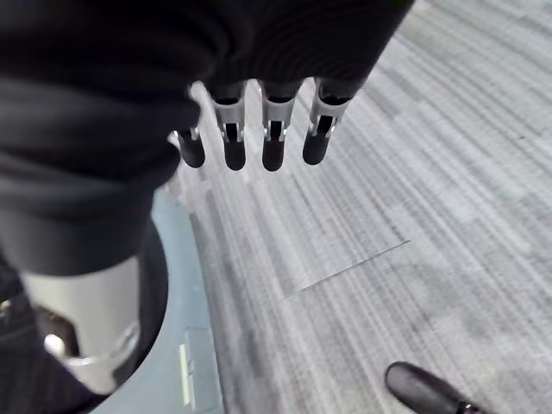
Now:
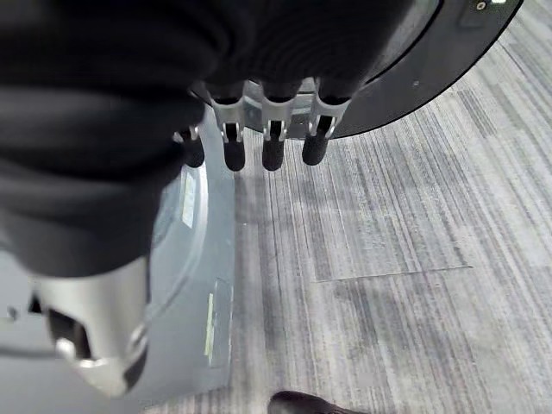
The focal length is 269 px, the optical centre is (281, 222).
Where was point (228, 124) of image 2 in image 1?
on the gripper
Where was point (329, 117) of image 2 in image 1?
on the gripper
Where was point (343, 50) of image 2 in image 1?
on the gripper
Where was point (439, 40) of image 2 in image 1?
out of view
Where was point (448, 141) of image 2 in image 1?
on the gripper
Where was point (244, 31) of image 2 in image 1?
on the gripper
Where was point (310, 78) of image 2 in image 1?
on the gripper
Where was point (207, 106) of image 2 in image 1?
on the gripper
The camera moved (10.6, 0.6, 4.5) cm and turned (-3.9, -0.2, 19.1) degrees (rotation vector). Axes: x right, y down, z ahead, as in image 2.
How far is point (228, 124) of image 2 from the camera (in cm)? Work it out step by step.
Match in image 1: it moves with the camera, so can't triangulate
Depth ~ 14.4 cm
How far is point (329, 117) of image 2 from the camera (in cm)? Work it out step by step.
Match in image 1: it moves with the camera, so can't triangulate
Depth ~ 15.5 cm
